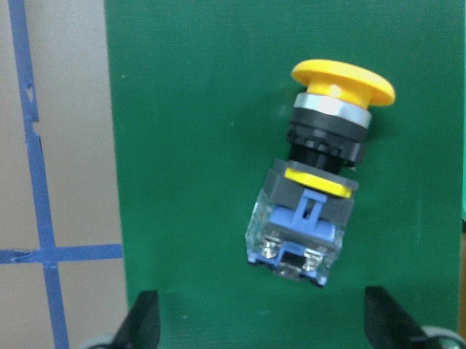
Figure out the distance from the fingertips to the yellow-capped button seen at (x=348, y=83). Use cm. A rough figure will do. Close to 10 centimetres.
